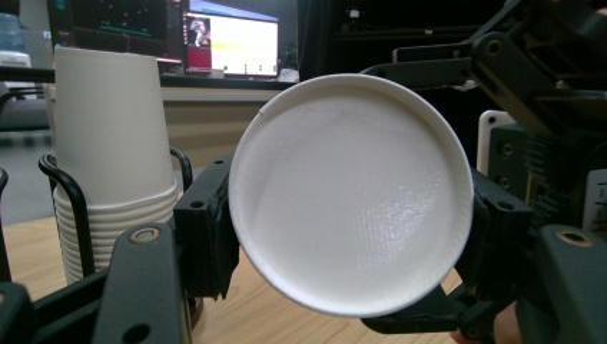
Find how much deeper the spot at pixel 181,96 is than the spot at pixel 421,156 in this image.
1. 1389.3 cm
2. 301.4 cm
3. 647.1 cm
4. 140.4 cm
4.
What's the depth to the spot at pixel 392,39?
1. 63.1 cm
2. 120.3 cm
2.
How far from the spot at pixel 181,96 is the spot at pixel 424,288?
1. 108.7 cm
2. 159.4 cm
2.
Looking at this photo, what's the depth of the spot at pixel 478,261?
1. 3.6 cm
2. 1.7 cm
3. 7.7 cm
3.
checking depth order, the spot at pixel 543,320 or the spot at pixel 395,148 nearer the camera?
1. the spot at pixel 395,148
2. the spot at pixel 543,320
2.
depth from camera for the spot at pixel 424,288
1. 18.8 cm
2. 4.8 cm
3. 11.9 cm
4. 7.6 cm
4.
